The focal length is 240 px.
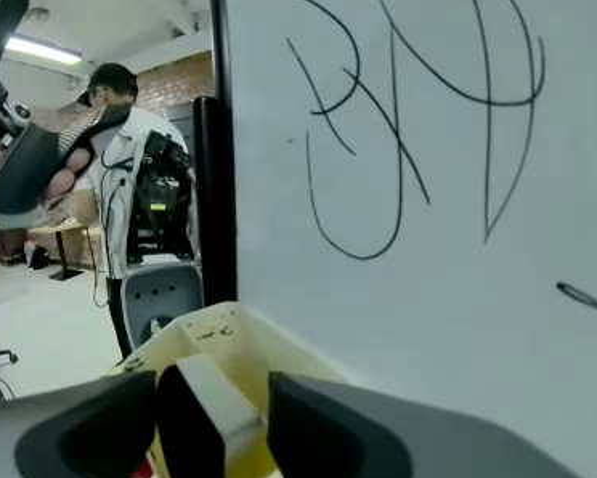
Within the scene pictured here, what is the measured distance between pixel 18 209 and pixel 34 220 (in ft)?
0.05

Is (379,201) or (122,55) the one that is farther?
(122,55)

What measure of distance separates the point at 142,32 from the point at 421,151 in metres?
3.29

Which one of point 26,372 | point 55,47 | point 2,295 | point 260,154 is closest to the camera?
point 260,154

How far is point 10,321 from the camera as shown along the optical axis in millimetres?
1205

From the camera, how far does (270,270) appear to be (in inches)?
6.45

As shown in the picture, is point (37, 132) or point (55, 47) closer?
point (37, 132)

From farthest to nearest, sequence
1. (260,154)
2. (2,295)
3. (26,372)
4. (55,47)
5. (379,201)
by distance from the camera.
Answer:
(2,295)
(55,47)
(26,372)
(260,154)
(379,201)

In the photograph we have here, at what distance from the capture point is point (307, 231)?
0.447 ft

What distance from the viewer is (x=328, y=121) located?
0.11 m

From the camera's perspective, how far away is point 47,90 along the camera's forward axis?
175.8cm

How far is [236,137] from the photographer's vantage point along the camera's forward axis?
0.530 feet

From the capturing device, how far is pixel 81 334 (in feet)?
4.75

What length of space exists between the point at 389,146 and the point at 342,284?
67 mm

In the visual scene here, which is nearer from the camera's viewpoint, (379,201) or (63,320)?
(379,201)

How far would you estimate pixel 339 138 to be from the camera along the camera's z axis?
0.362 feet

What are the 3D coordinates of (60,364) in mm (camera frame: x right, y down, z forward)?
(-1717, 989, 1087)

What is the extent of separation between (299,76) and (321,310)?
12.5 centimetres

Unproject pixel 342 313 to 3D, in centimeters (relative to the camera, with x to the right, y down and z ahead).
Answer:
(2.4, 3.8, 12.9)

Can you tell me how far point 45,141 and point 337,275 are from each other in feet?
0.73

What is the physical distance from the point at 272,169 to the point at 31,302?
3.32 metres

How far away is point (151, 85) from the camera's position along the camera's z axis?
2082 mm

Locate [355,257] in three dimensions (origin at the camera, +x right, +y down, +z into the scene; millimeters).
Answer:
(27, 8, 118)
